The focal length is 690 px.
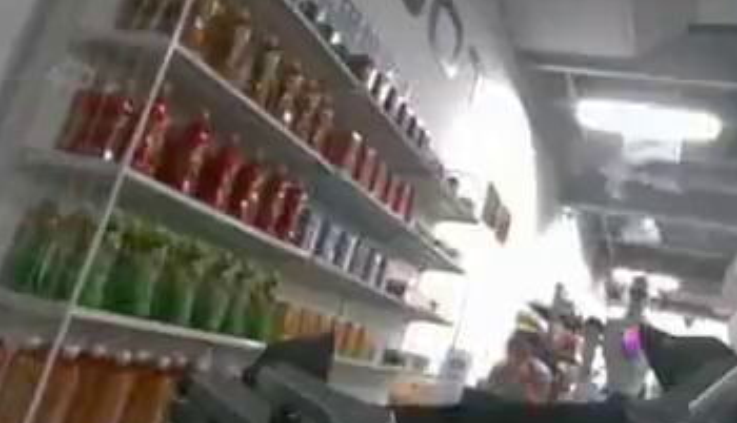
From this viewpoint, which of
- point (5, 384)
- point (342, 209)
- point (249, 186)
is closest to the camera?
point (5, 384)

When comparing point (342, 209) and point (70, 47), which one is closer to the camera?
point (70, 47)

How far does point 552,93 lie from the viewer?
21.328ft

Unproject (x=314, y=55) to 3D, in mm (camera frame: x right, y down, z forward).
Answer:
(-164, -499, 2216)

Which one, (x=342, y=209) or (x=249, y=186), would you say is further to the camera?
(x=342, y=209)

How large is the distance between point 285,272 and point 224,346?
44.7 centimetres

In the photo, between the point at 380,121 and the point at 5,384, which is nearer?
the point at 5,384

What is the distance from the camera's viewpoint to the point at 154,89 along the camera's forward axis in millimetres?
1587

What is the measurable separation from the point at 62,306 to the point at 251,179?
0.711 m

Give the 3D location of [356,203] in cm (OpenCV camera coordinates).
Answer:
(-3.5, -3.6, 275.6)

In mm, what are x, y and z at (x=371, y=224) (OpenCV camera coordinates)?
(26, 54, 3126)

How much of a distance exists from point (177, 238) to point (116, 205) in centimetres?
24.5

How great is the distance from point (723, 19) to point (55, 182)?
505.1 cm

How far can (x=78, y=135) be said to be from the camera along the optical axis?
168.9 cm

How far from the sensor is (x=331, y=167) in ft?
7.739

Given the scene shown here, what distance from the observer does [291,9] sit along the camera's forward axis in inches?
76.60

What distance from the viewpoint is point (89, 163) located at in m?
1.574

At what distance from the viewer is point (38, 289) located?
1623mm

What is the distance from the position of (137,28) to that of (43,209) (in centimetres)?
48.2

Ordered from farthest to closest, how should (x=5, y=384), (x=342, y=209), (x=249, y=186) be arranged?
(x=342, y=209)
(x=249, y=186)
(x=5, y=384)

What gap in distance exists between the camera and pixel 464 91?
15.057 ft

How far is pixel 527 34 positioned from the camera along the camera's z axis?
535.4 cm

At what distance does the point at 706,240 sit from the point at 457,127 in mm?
4279
